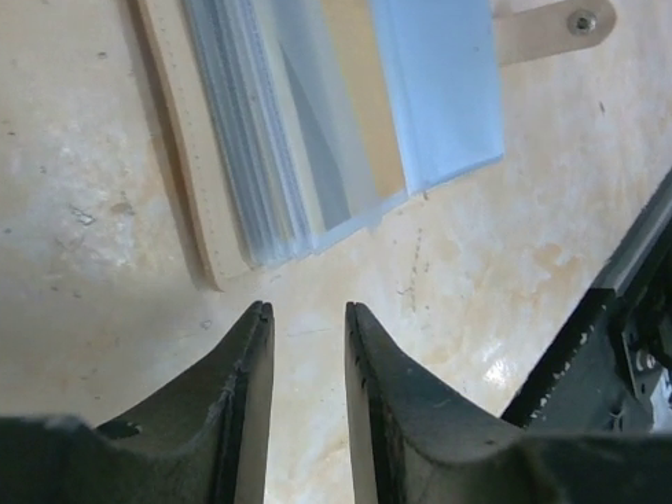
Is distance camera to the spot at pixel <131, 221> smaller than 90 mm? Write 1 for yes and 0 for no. 0
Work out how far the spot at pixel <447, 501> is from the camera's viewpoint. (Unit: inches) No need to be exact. Maybe 2 in.
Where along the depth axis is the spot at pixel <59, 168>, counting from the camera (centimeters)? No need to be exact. The camera is 14 cm from the spot at pixel <59, 168>.
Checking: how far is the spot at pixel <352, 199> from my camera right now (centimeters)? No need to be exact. It's about 18 cm away.
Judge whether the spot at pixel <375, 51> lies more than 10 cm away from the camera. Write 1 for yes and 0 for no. 1
